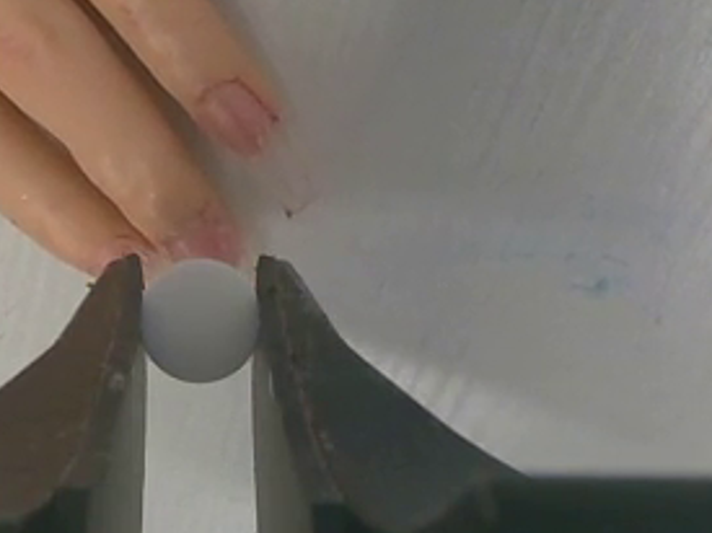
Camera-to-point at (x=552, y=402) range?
165 mm

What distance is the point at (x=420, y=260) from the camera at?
162 mm

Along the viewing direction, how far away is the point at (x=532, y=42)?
147 mm

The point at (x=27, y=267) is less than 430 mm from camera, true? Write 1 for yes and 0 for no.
1

